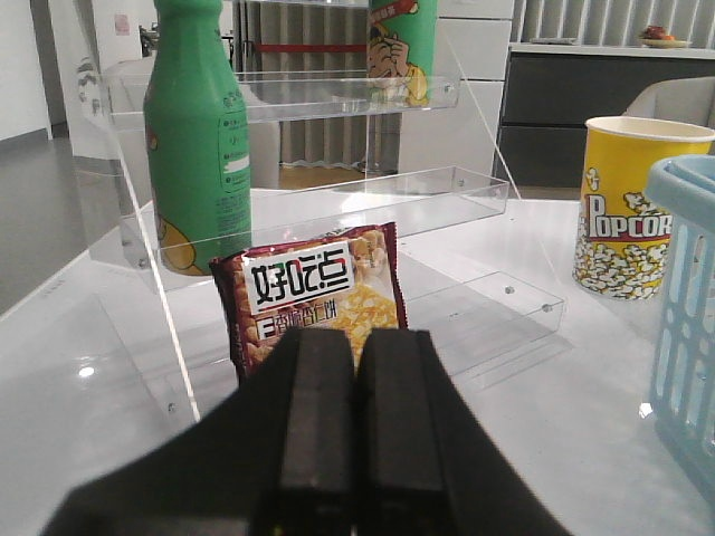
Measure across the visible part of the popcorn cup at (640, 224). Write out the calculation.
Actual size ≈ 19.6 cm
Opposite edges: (634, 298), (651, 119)
Size in the image = √((651 - 634)² + (298 - 119)²) = 180 px
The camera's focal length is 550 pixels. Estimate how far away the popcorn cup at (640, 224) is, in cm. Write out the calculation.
Distance from the camera = focal length × actual size / size in the image = 550 × 19.6 / 180 = 59.9 cm
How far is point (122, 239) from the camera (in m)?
0.407
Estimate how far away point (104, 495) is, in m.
0.060
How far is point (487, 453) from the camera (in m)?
0.079
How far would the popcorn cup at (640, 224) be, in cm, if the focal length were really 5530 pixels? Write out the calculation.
Distance from the camera = focal length × actual size / size in the image = 5530 × 19.6 / 180 = 602.2 cm
